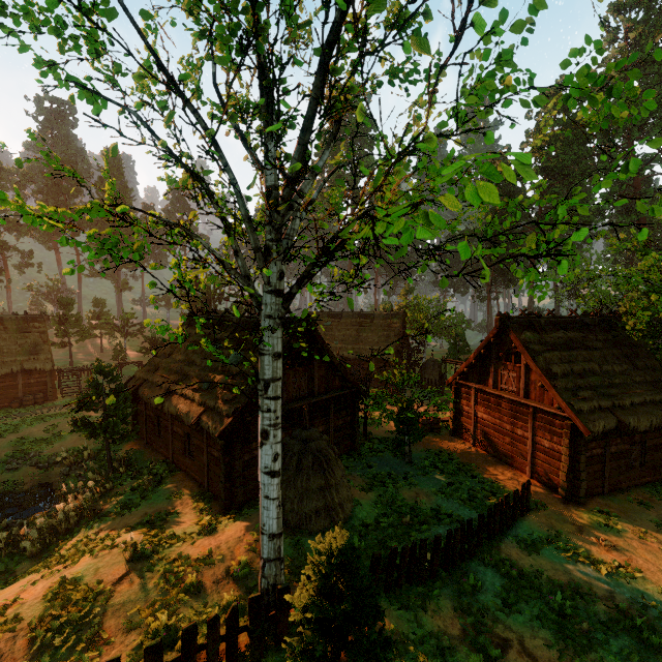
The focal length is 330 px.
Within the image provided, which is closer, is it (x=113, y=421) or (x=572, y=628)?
(x=572, y=628)

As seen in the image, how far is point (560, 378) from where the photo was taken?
15.2 meters

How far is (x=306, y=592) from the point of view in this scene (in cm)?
561

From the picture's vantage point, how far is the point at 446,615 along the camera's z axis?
347 inches

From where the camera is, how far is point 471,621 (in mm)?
8711

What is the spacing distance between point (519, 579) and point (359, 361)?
26.3 m

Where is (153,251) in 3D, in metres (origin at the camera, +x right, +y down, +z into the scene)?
(-36.51, -16.29, 68.12)

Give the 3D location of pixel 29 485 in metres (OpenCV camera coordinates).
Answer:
(-16.61, 8.52, 18.23)

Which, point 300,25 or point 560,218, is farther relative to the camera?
point 300,25

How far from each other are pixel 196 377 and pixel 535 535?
1624 cm

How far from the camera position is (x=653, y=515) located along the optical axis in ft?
43.5

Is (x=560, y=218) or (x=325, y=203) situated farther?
(x=325, y=203)

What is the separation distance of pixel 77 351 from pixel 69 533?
4875cm

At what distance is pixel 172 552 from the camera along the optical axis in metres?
10.1

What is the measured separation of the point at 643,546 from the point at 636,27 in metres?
73.2

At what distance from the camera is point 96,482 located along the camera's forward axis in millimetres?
17359

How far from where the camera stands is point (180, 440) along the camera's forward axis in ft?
55.5

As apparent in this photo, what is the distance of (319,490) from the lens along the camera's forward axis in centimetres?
1171

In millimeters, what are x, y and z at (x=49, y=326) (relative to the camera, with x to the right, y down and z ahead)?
(-44494, -735, 52250)

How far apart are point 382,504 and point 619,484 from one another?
11017mm

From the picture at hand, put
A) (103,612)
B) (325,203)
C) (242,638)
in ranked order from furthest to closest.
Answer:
(325,203) → (103,612) → (242,638)

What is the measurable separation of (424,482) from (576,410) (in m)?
7.35

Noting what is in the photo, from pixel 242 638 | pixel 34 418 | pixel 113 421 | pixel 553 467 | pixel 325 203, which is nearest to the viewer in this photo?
pixel 242 638
